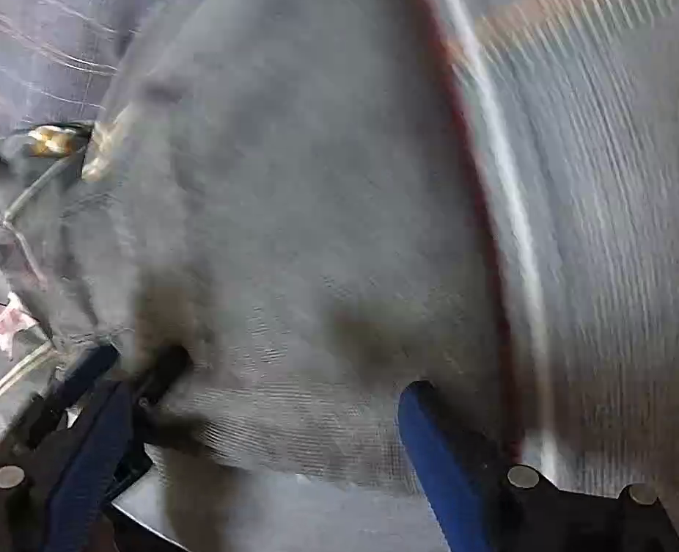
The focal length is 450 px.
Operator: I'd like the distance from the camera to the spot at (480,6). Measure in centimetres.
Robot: 12.0
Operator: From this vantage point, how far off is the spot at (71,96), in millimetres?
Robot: 504
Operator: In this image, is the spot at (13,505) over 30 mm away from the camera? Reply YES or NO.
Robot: YES
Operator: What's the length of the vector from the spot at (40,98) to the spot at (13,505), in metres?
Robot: 0.633
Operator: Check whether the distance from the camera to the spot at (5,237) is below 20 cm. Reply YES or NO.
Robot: NO
